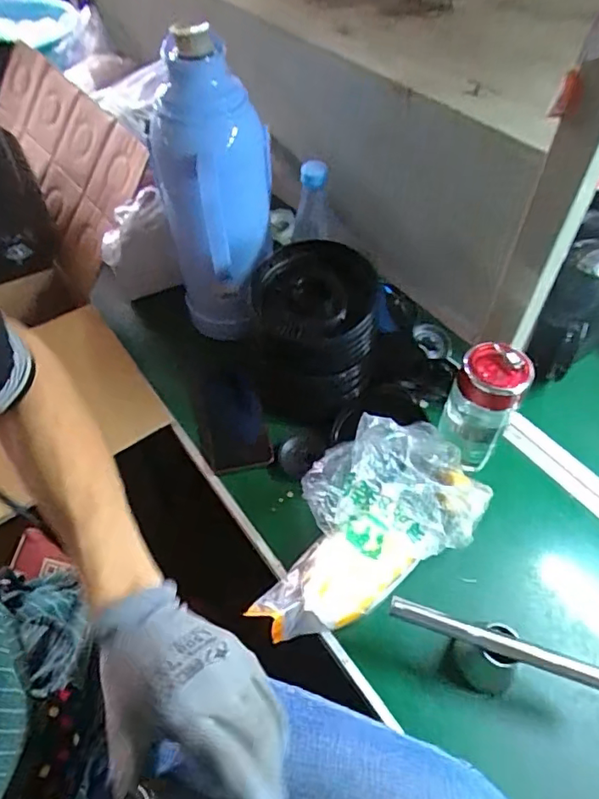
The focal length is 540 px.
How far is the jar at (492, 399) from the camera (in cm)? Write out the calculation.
Opposite edges: (527, 356), (463, 469)
Real size ≈ 14.4 cm
Size in pixels = √((527 − 463)² + (469 − 356)²) = 130 px
Distance from the camera = focal length × real size ÷ size in pixels = 540 × 14.4 ÷ 130 = 59.8 cm
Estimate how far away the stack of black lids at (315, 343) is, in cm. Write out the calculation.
Opposite edges: (315, 239), (315, 426)
Real size ≈ 22.5 cm
Size in pixels = 426 − 239 = 187 px
Distance from the camera = focal length × real size ÷ size in pixels = 540 × 22.5 ÷ 187 = 65.0 cm
